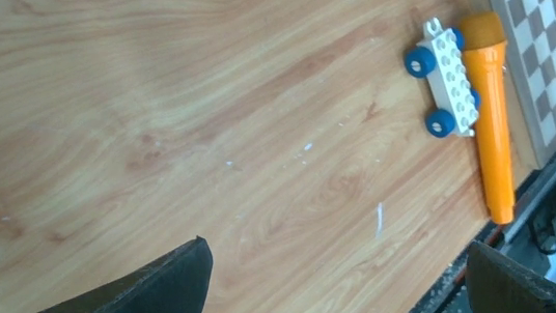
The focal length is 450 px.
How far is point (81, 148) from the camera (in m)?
0.26
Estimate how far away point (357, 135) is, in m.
0.39
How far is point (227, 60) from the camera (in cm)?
31.2
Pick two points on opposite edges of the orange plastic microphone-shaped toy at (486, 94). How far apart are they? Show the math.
Actual size ≈ 23.0 cm
Edges: (481, 14), (496, 221)
Size in the image = √((496 − 481)² + (221 − 14)²) = 208 px
